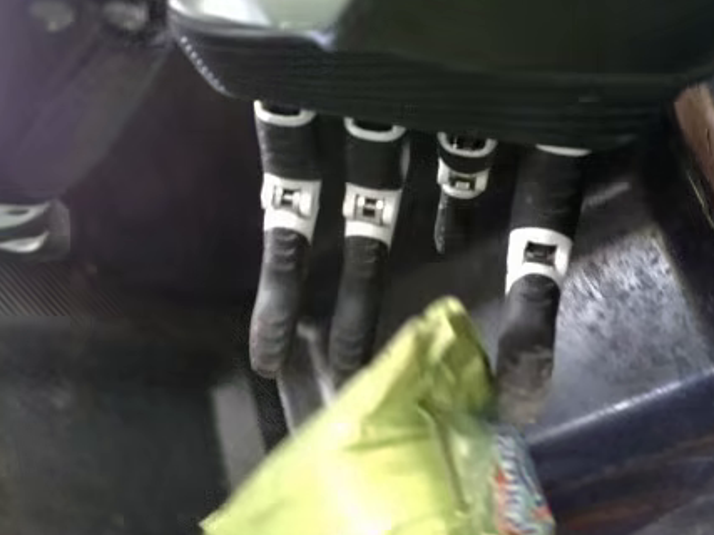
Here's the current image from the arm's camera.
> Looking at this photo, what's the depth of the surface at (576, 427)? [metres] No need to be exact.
About 0.34 m from the camera.
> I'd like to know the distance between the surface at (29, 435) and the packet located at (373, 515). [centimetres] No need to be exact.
Around 24 cm.
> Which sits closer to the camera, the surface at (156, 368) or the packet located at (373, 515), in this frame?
Going with the packet located at (373, 515).
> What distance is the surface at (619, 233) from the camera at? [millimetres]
Estimated at 331 mm.
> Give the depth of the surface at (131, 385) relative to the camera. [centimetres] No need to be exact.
It's roughly 34 cm from the lens.
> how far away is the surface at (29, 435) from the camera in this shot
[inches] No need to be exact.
It's 10 in away.
